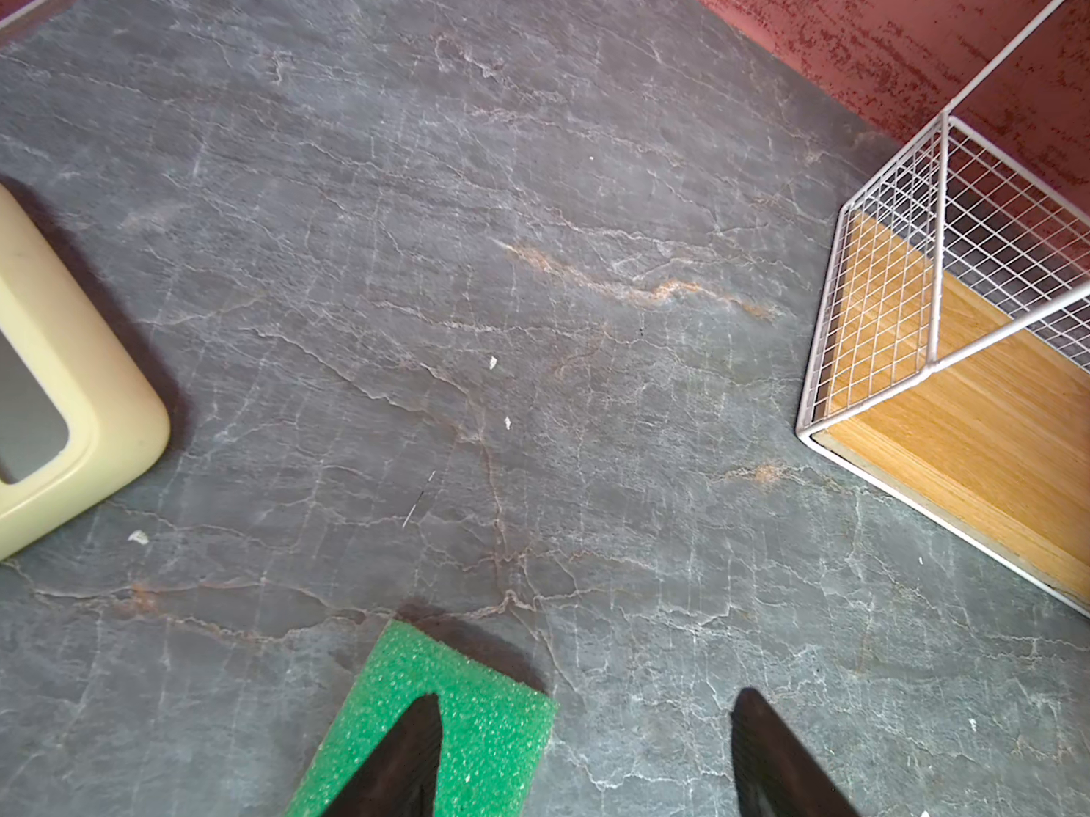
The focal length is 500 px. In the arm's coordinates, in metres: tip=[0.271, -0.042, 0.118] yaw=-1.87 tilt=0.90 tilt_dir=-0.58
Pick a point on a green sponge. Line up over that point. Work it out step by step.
Green sponge: pixel (475, 732)
Going straight down, the gripper lands at: (496, 692)
Gap right in the picture ≈ -0.006 m
Gap up in the picture ≈ -0.010 m
Picture right, in the arm's axes = (cos(yaw), sin(yaw)) = (cos(-1.87), sin(-1.87)) = (-0.295, -0.956)
Picture up, in the arm's axes = (-sin(yaw), cos(yaw)) = (0.956, -0.295)
Move = gap right × picture right + gap up × picture up = -0.006 × (-0.295, -0.956) + (-0.010) × (0.956, -0.295) = (-0.008, 0.009) m
Goal = tip + move = (0.271, -0.042) + (-0.008, 0.009) = (0.263, -0.033) m
Distance to move = √((-0.008)² + 0.009²) = 0.012 m
Lined up before the move (within 0.02 m)? 0.012 < 0.02, so yes
